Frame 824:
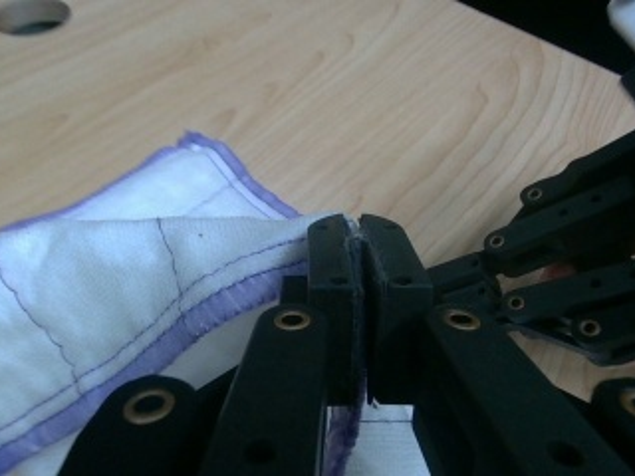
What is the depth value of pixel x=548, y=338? The estimated depth of pixel x=548, y=338 from the camera is 14.0 cm.
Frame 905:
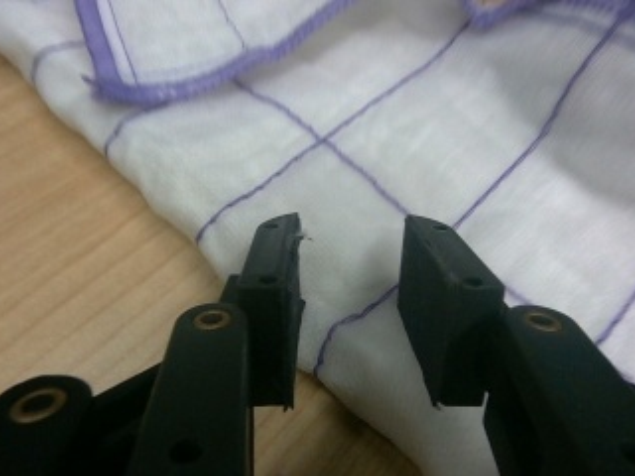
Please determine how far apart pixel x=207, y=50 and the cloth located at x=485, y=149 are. Between pixel x=207, y=50 and the cloth located at x=485, y=149, the distance is 10.0 cm.
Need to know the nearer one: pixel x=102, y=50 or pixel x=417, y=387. Comparing how far pixel x=102, y=50 and pixel x=417, y=387 are from the camera, the nearer is pixel x=417, y=387.
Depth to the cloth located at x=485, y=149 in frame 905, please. From where the picture was taken, the cloth located at x=485, y=149 in frame 905 is about 13.8 cm away.
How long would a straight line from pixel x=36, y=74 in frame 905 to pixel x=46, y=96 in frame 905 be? Pixel x=36, y=74 in frame 905 and pixel x=46, y=96 in frame 905 sit about 1.0 cm from each other.
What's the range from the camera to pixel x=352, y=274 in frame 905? Pixel x=352, y=274 in frame 905 lies at roughly 10.3 cm from the camera.
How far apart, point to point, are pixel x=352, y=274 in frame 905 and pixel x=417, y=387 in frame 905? Measured point to point, pixel x=352, y=274 in frame 905 and pixel x=417, y=387 in frame 905 are 2.9 cm apart.
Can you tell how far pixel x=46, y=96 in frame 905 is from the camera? The depth of pixel x=46, y=96 in frame 905 is 14.1 cm.
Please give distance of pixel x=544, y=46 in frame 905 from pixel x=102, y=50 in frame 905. The straight-line distance between pixel x=544, y=46 in frame 905 and pixel x=102, y=50 in frame 905 is 14.4 cm.
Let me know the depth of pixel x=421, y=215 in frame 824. Pixel x=421, y=215 in frame 824 is at a depth of 22.0 cm.
